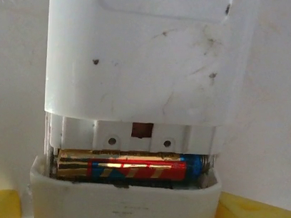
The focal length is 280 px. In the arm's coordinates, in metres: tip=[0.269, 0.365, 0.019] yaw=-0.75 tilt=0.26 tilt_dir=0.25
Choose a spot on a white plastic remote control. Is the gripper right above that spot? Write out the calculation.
White plastic remote control: pixel (146, 40)
Spot straight below the gripper: (113, 204)
Gap right in the image ≈ 0.005 m
Gap up in the image ≈ 0.054 m
Image right, in the arm's axes = (cos(yaw), sin(yaw)) = (cos(-0.75), sin(-0.75)) = (0.732, -0.682)
Image up, in the arm's axes = (-sin(yaw), cos(yaw)) = (0.682, 0.732)
Move = gap right · image right + gap up · image up = 0.005 · (0.732, -0.682) + 0.054 · (0.682, 0.732) = (0.040, 0.036) m
New position = tip + move = (0.269, 0.365) + (0.040, 0.036) = (0.309, 0.401) m
Length of the move = √(0.040² + 0.036²) = 0.054 m
Lined up (within 0.02 m)? 0.054 ≥ 0.02, so no
